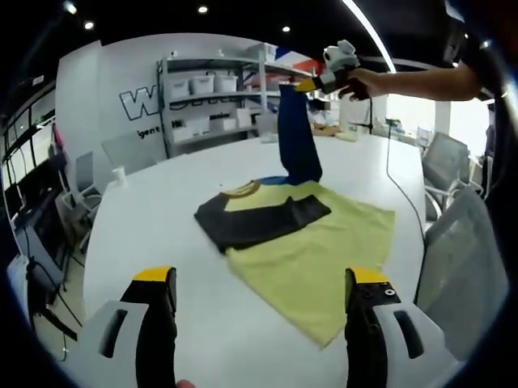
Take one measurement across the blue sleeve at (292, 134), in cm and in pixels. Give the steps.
Physical size ≈ 8.7 cm
Opposite edges: (278, 138), (311, 130)
Size in the image = √((311 - 278)² + (138 - 130)²) = 34 px
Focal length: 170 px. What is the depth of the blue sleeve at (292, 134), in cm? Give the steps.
Depth = focal length · physical size / size in the image = 170 · 8.7 / 34 = 43.5 cm
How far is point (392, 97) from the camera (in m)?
3.640
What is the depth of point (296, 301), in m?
0.205
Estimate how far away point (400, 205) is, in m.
0.386
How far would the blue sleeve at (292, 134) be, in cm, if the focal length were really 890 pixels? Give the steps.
Depth = focal length · physical size / size in the image = 890 · 8.7 / 34 = 227.7 cm
